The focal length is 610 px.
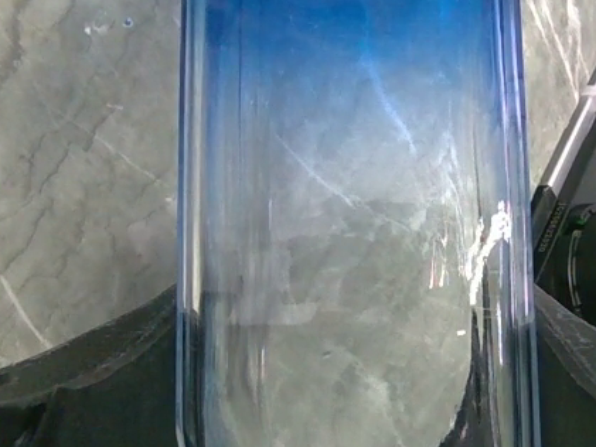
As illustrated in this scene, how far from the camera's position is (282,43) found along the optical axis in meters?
0.104

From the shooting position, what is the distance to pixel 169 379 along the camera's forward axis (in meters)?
0.104

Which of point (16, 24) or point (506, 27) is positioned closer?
point (506, 27)

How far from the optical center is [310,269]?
10.2 centimetres

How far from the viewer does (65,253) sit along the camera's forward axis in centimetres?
16.7

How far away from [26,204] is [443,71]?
111mm

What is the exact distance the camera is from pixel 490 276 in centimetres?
10.2

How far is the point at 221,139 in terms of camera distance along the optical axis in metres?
0.104

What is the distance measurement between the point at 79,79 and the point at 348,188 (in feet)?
0.329

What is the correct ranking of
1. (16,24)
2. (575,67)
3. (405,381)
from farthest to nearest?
(575,67)
(16,24)
(405,381)

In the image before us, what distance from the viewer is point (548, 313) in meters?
0.102

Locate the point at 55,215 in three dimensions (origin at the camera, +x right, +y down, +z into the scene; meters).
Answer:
(-0.060, -0.002, 0.167)

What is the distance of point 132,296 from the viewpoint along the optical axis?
0.177m

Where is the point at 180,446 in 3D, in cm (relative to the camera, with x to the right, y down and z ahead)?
(-1.9, 3.7, 10.6)

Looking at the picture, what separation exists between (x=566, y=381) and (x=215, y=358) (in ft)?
0.179

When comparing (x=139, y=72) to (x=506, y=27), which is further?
(x=139, y=72)

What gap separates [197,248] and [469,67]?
0.182 ft

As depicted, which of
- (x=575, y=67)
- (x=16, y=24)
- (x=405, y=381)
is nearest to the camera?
(x=405, y=381)

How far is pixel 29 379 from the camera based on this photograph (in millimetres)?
83

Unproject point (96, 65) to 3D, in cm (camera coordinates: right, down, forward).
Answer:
(-5.3, -4.3, 17.4)

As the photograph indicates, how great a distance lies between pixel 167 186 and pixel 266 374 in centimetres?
9.5

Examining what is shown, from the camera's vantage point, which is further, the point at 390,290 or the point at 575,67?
the point at 575,67

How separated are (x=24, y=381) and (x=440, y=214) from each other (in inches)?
2.55
